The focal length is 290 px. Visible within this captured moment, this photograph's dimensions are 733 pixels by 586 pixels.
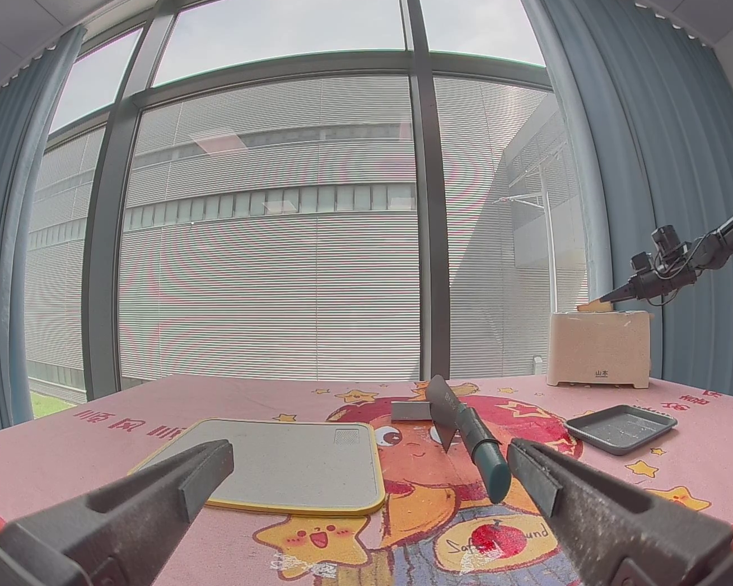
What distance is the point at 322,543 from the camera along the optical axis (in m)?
0.157

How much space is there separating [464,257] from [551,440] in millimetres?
808

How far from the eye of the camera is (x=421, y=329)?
3.288 feet

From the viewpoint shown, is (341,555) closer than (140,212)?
Yes

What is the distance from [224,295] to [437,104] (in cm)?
114.1

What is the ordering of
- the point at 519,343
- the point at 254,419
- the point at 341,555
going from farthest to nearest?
1. the point at 519,343
2. the point at 254,419
3. the point at 341,555

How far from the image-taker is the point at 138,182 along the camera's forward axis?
109.4 cm

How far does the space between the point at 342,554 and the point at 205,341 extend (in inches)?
42.62

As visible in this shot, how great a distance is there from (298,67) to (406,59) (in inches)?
18.32

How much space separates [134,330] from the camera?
104.8 cm

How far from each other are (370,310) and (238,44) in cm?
147.8

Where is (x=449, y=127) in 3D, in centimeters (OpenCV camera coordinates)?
(33.4, -65.9, 105.7)

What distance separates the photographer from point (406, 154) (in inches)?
41.96

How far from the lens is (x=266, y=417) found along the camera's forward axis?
0.402 meters

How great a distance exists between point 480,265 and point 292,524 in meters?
1.015

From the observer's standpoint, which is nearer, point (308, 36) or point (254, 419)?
point (254, 419)

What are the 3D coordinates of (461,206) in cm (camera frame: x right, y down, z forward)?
(35.3, -32.2, 104.4)

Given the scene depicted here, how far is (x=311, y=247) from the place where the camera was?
3.454 feet

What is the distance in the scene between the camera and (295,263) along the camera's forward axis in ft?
3.446

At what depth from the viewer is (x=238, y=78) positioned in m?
1.087

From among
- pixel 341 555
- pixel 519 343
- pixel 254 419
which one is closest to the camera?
pixel 341 555

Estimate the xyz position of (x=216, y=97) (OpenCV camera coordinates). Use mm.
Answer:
(-686, -919, 1114)

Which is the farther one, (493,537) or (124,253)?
(124,253)
